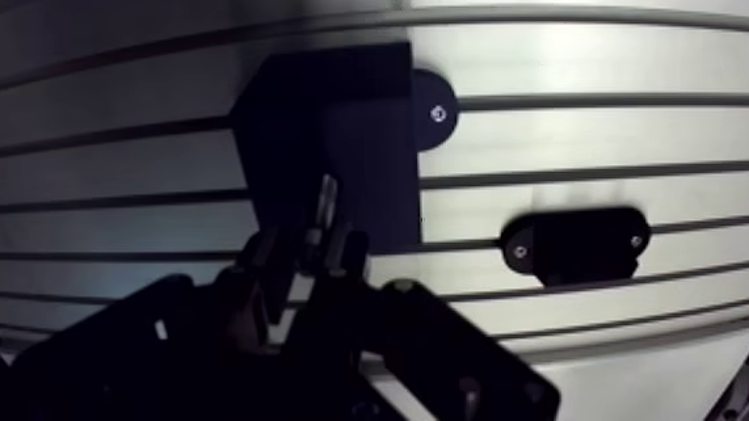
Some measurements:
### Would a 0.82 in slot accommodate the small black holder located at (576,247) widthwise? Reply YES or NO.
NO

### Camera distance of the screw located at (438,112)? I need it in inches. Leave out the unit.
10.2

